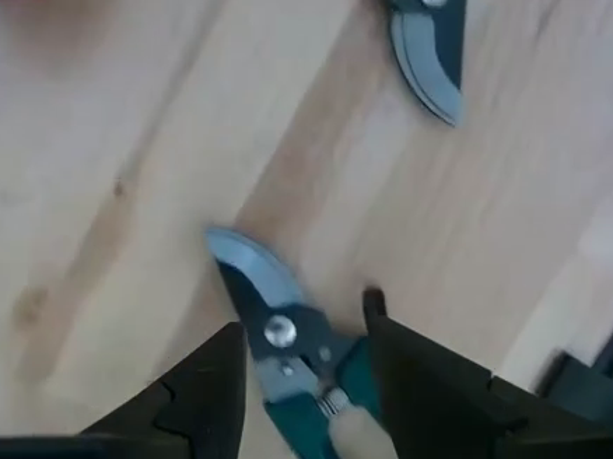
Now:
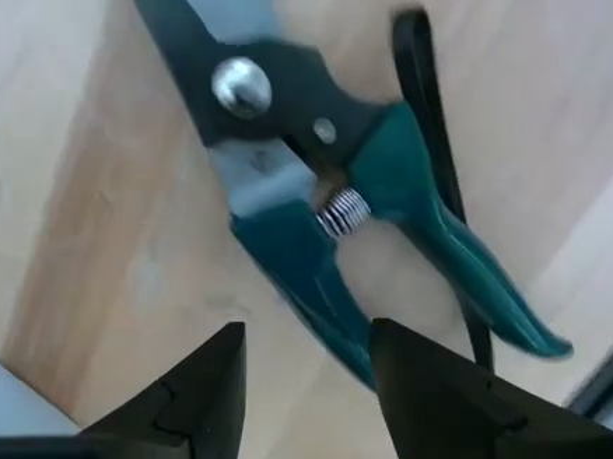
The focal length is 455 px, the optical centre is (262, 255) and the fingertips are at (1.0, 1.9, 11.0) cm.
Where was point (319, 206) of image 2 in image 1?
[319, 397]
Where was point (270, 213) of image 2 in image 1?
[289, 401]
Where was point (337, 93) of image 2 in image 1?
[332, 332]
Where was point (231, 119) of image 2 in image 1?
[271, 347]
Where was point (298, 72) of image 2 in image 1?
[311, 322]
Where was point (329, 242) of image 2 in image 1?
[324, 419]
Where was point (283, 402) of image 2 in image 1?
out of view
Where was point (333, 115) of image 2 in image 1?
[330, 344]
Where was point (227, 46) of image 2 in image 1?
[274, 309]
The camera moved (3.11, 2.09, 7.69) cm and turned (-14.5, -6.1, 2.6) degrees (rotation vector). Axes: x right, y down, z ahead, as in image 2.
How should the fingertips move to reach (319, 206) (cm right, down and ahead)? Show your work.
In image 1: (319, 397)
Lens distortion: small
Corrected for the turn = (319, 397) rotated by (14.5, 6.1, -2.6) degrees = (369, 275)
Parallax in y = 275 - 206 = 69 px
Pixels from centre = 275 - 255 = 20 px
Depth = (focal length * move down - pixels from centre * move ahead) / parallax = (455 * 2.09 - 20 * 7.69) / 69 = (950.95 - 153.8) / 69 = 797.15 / 69 = 11.6 cm
Right of the camera = (x - centre x) * depth / focal length = (319 - 262) * 11.6 / 455 = 1.5 cm
Down from the camera = (y - centre y) * depth / focal length = (206 - 255) * 11.6 / 455 = -1.2 cm
Offset = (right, down, depth) - fingertips = (1.5, -1.2, 11.6) - (1.0, 1.9, 11.0) = (0.5, -3.1, 0.6) cm
Between the fingers? no
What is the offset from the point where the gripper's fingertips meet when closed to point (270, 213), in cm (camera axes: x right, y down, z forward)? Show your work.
In image 1: (289, 401)
Lens distortion: small
Corrected for the turn = (289, 401) rotated by (14.5, 6.1, -2.6) degrees = (340, 280)
Parallax in x = 340 - 270 = 70 px
Pixels from centre = 340 - 262 = 78 px
Depth = (focal length * move right - pixels from centre * move ahead) / parallax = (455 * 3.11 - 78 * 7.69) / 70 = (1415.05 - 599.82) / 70 = 815.23 / 70 = 11.6 cm
Right of the camera = (x - centre x) * depth / focal length = (270 - 262) * 11.6 / 455 = 0.2 cm
Down from the camera = (y - centre y) * depth / focal length = (213 - 255) * 11.6 / 455 = -1.1 cm
Offset = (right, down, depth) - fingertips = (0.2, -1.1, 11.6) - (1.0, 1.9, 11.0) = (-0.8, -3.0, 0.6) cm
Between the fingers? no
